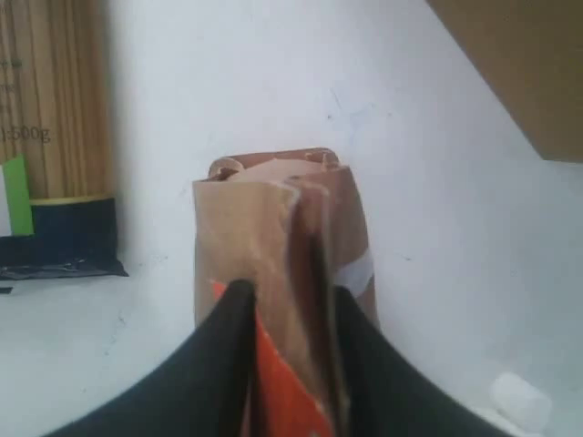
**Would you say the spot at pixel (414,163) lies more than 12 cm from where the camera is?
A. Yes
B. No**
A

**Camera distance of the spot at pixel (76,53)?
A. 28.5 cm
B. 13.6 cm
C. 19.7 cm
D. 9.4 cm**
C

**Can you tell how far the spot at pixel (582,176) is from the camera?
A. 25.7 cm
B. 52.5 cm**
A

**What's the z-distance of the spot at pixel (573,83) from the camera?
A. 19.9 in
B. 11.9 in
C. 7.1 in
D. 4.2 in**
C

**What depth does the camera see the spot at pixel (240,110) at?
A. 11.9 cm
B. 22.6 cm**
B

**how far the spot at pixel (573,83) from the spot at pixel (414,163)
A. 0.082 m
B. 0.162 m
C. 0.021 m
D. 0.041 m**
A

